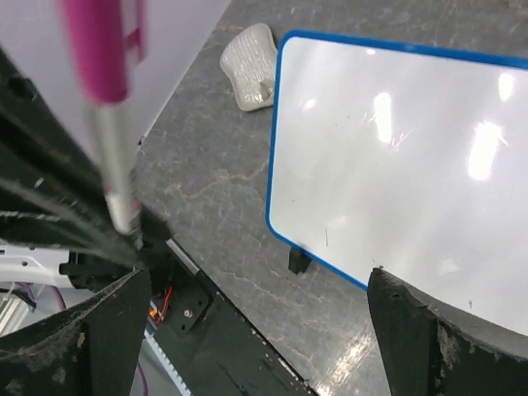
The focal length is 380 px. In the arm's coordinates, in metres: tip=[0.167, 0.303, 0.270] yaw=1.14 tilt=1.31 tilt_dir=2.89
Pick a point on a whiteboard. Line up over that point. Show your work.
Whiteboard: at (421, 146)
Where the gripper would land: (412, 336)
Gap right in the picture ≈ 0.051 m
Gap up in the picture ≈ 0.124 m
Picture right, in the arm's axes = (cos(yaw), sin(yaw)) = (cos(1.14), sin(1.14)) = (0.418, 0.909)
Picture up, in the arm's axes = (-sin(yaw), cos(yaw)) = (-0.909, 0.418)
Move = gap right · picture right + gap up · picture up = 0.051 · (0.418, 0.909) + 0.124 · (-0.909, 0.418) = (-0.091, 0.098) m
Target = tip + move = (0.167, 0.303) + (-0.091, 0.098) = (0.076, 0.401) m
Length of the move = √((-0.091)² + 0.098²) = 0.134 m
Already lined up (within 0.02 m)? 0.134 ≥ 0.02, so no
